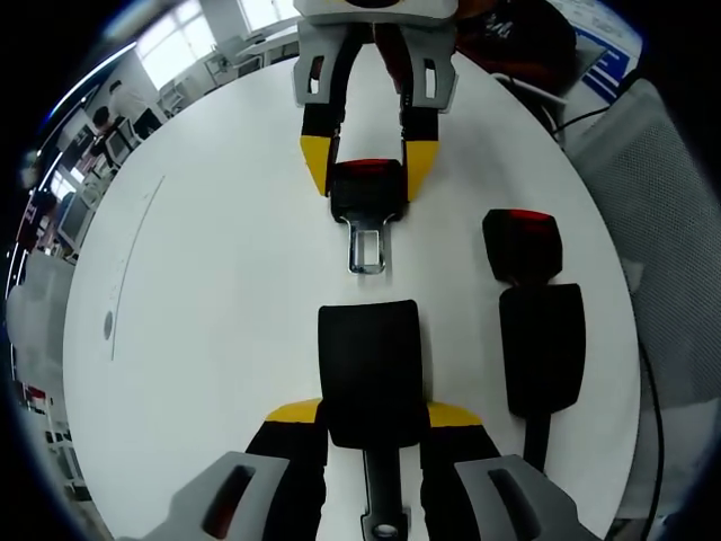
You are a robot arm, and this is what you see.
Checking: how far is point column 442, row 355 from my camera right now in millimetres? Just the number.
135
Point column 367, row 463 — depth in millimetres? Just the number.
98
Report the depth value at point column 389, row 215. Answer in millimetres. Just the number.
153
